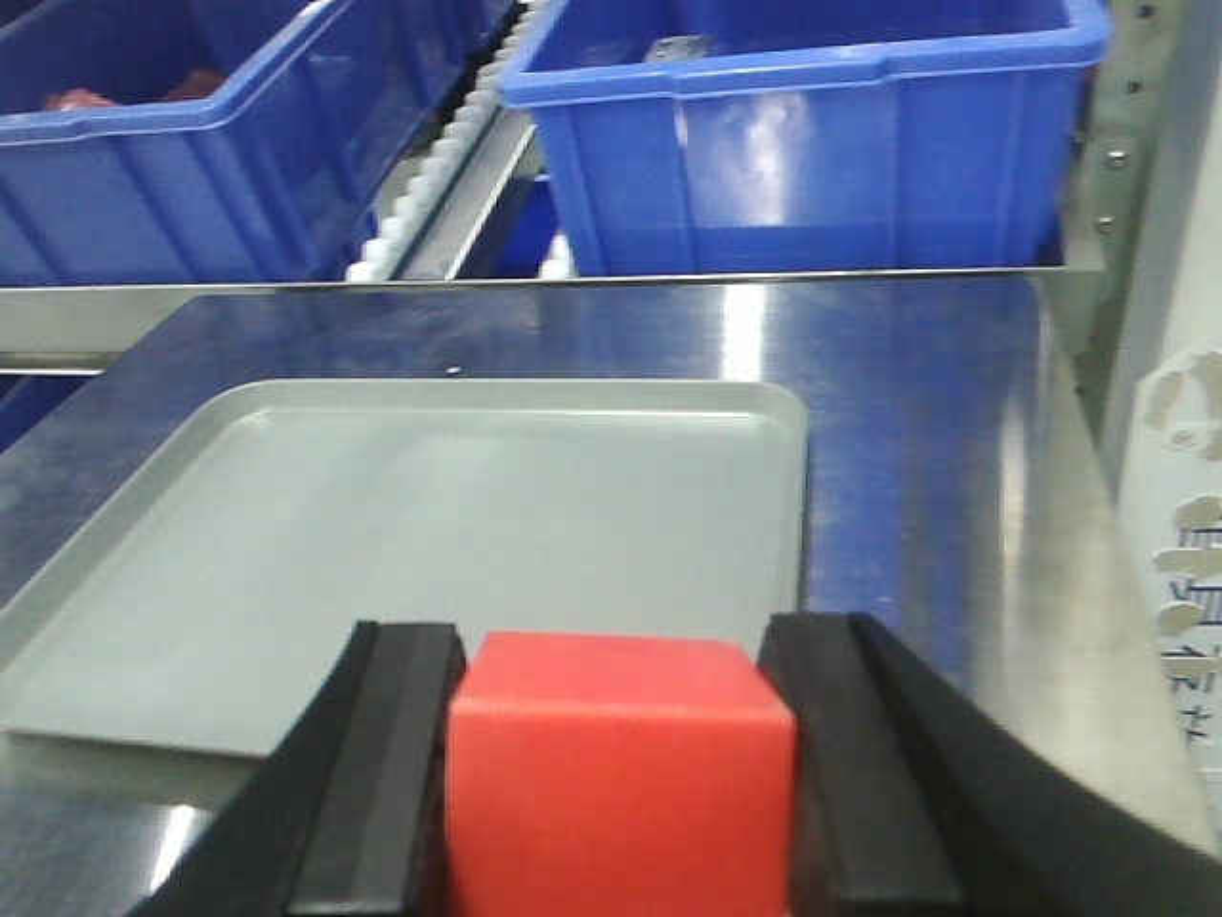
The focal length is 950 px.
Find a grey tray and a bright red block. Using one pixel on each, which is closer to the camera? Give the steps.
Grey tray: at (380, 556), depth ~ 47.1 cm
Bright red block: at (617, 784), depth ~ 8.6 cm
Compare the depths: 8.6 < 47.1
Closer to the camera: bright red block
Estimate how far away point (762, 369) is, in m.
0.543
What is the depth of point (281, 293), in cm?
71.7
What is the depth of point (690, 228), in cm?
64.2
